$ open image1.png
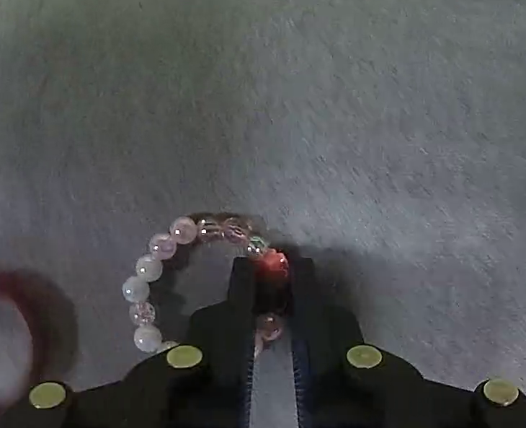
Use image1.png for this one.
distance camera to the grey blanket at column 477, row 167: 141mm
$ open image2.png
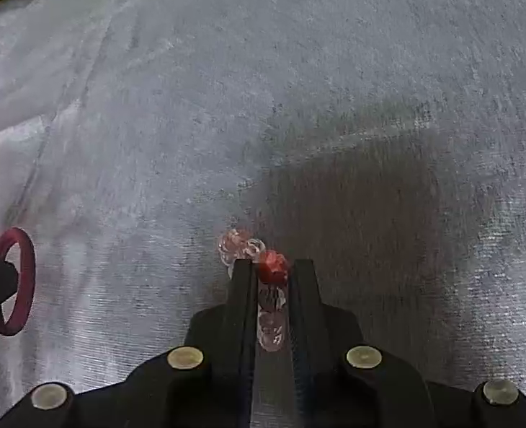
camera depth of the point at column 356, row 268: 167mm
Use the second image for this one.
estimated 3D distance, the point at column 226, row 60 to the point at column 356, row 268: 151mm
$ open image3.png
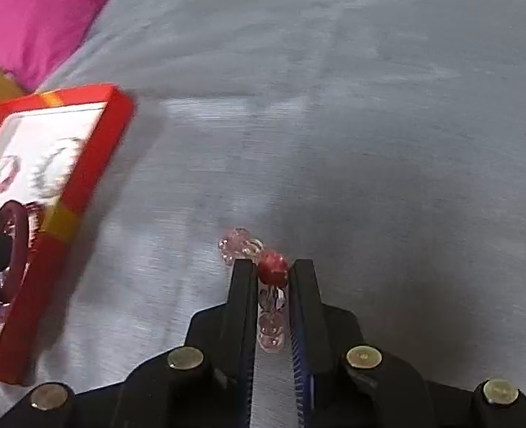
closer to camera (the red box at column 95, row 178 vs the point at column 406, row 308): the point at column 406, row 308
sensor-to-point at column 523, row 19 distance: 242mm
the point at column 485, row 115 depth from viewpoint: 226mm
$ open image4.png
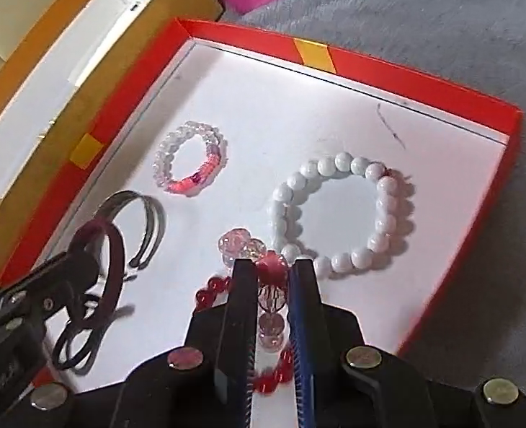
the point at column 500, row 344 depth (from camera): 159mm
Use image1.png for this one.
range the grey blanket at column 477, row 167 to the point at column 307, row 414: 108mm
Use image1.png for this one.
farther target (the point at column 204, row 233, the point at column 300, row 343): the point at column 204, row 233
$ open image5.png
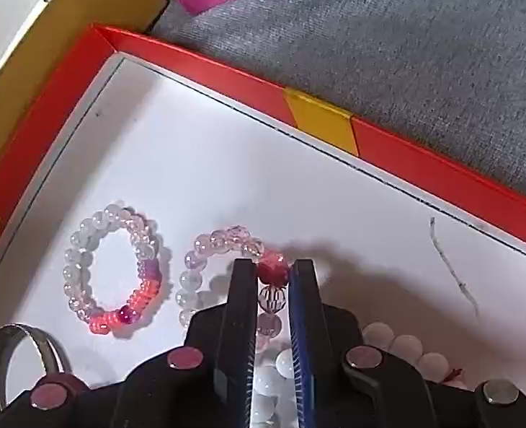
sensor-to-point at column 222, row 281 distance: 154mm
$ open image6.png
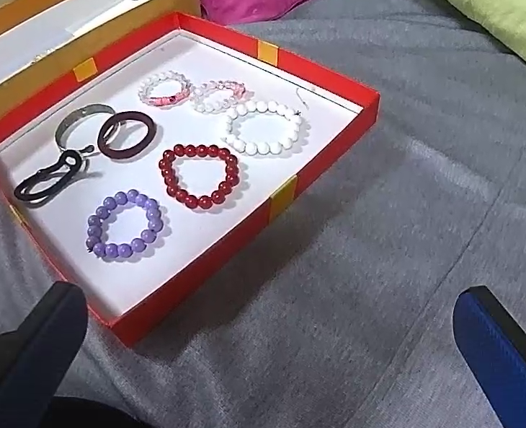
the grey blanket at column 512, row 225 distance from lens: 292mm
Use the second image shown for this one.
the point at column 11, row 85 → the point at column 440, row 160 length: 433mm
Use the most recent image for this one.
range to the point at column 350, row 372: 236mm
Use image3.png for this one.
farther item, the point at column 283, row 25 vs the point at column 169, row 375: the point at column 283, row 25
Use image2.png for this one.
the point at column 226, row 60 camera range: 250mm
